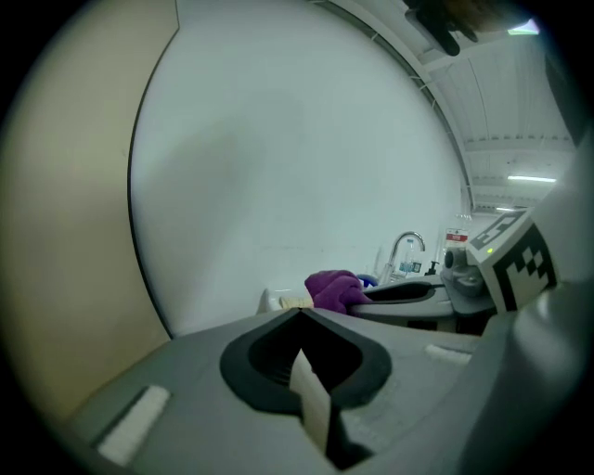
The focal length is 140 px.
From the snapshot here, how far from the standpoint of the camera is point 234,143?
303 mm

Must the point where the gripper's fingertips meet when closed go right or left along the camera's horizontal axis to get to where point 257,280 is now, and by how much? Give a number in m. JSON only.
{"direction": "left", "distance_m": 0.123}

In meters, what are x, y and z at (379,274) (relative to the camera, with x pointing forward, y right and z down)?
(0.595, 0.382, 0.174)

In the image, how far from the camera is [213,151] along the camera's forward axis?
0.29 m

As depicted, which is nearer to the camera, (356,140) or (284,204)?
(284,204)

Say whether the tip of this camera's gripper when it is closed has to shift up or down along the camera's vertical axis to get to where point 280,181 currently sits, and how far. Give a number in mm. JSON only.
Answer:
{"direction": "up", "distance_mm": 207}

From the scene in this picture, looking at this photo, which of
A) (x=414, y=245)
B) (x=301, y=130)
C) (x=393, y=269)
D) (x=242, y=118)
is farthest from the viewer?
(x=414, y=245)

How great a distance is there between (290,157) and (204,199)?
0.847 feet

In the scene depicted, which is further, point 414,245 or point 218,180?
point 414,245

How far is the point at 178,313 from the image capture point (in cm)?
29.3

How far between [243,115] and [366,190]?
19.04 inches

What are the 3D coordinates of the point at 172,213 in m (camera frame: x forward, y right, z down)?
(0.268, -0.303, -0.056)

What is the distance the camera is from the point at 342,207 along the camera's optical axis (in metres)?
0.46

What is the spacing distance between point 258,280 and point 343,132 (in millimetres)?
580

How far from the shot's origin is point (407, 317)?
0.277 ft

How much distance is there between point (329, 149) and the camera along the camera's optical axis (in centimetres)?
41.4

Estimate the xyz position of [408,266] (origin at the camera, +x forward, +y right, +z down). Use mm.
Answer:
(596, 564, 150)

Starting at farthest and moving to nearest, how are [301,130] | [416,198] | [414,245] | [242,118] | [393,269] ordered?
[416,198]
[414,245]
[393,269]
[301,130]
[242,118]

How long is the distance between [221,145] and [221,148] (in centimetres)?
1.0

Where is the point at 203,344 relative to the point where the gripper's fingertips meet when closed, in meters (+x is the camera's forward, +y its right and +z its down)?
(-0.059, -0.054, -0.001)

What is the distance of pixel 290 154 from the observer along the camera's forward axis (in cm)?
36.6

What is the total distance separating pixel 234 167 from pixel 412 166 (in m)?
0.93

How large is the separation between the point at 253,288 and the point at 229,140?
15.97 inches

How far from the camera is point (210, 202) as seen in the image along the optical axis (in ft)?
1.00

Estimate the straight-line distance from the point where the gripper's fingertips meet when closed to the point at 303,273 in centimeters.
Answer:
33.2

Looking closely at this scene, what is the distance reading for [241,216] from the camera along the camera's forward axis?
1.119ft

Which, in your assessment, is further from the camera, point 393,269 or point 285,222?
point 393,269
